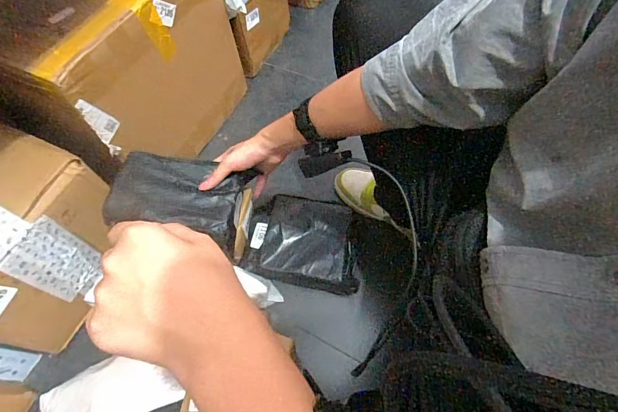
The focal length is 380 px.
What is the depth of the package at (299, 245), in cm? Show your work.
Edge pixels: (241, 259), (355, 259)
Actual size ≈ 24.3 cm
Size in the image = 355 - 241 = 114 px
Depth = focal length × actual size / size in the image = 380 × 24.3 / 114 = 81.0 cm
